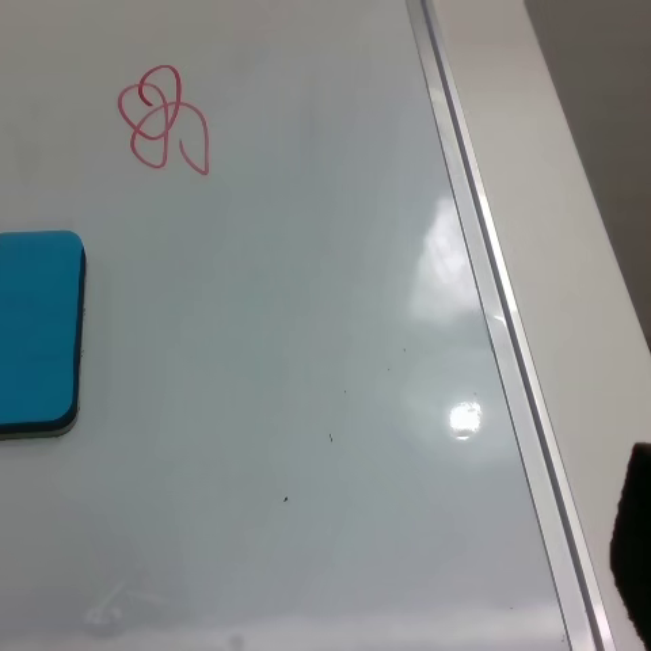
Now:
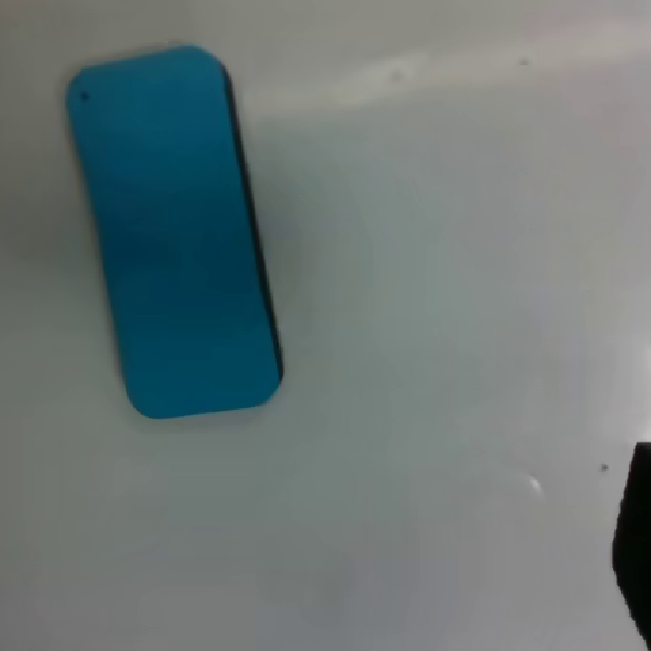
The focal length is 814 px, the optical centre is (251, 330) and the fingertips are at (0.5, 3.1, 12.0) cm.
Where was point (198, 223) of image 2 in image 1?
[44, 317]
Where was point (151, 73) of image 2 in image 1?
[40, 239]
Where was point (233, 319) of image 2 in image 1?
[51, 372]
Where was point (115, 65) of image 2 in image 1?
[20, 234]
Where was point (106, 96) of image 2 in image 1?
[9, 247]
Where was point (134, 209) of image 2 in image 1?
[5, 304]
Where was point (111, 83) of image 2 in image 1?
[15, 240]
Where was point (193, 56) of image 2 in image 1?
[68, 236]
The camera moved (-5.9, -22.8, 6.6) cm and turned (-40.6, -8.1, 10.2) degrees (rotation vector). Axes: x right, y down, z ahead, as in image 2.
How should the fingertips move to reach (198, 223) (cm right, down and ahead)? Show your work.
Match in image 1: (44, 317)
Lens distortion: small
Corrected for the turn = (44, 317) rotated by (40.6, 8.1, -10.2) degrees = (62, -330)
Parallax in y = -330 − 223 = -553 px
Pixels from centre = -330 − 330 = -660 px
Depth = (focal length × move down − pixels from centre × move ahead) ÷ parallax = (814 × (-22.8) − (-660) × 6.6) ÷ (-553) = (-18559.2 − (-4356)) ÷ (-553) = -14203.2 ÷ (-553) = 25.7 cm
Right of the camera = (x − centre x) × depth ÷ focal length = (198 − 251) × 25.7 ÷ 814 = -1.7 cm
Down from the camera = (y − centre y) × depth ÷ focal length = (223 − 330) × 25.7 ÷ 814 = -3.4 cm
From the fingertips = (right, down, depth) − fingertips = (-1.7, -3.4, 25.7) − (0.5, 3.1, 12.0) = (-2.2, -6.5, 13.7) cm
Would closing now pinch that exact spot? no
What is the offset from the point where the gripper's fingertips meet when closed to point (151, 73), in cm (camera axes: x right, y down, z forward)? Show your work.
Match in image 1: (40, 239)
Lens distortion: small
Corrected for the turn = (40, 239) rotated by (40.6, 8.1, -10.2) degrees = (19, -464)
Parallax in y = -464 − 73 = -537 px
Pixels from centre = -464 − 330 = -794 px
Depth = (focal length × move down − pixels from centre × move ahead) ÷ parallax = (814 × (-22.8) − (-794) × 6.6) ÷ (-537) = (-18559.2 − (-5240.4)) ÷ (-537) = -13318.8 ÷ (-537) = 24.8 cm
Right of the camera = (x − centre x) × depth ÷ focal length = (151 − 251) × 24.8 ÷ 814 = -3.0 cm
Down from the camera = (y − centre y) × depth ÷ focal length = (73 − 330) × 24.8 ÷ 814 = -7.8 cm
From the fingertips = (right, down, depth) − fingertips = (-3.0, -7.8, 24.8) − (0.5, 3.1, 12.0) = (-3.5, -10.9, 12.8) cm
Would closing now pinch that exact spot? no
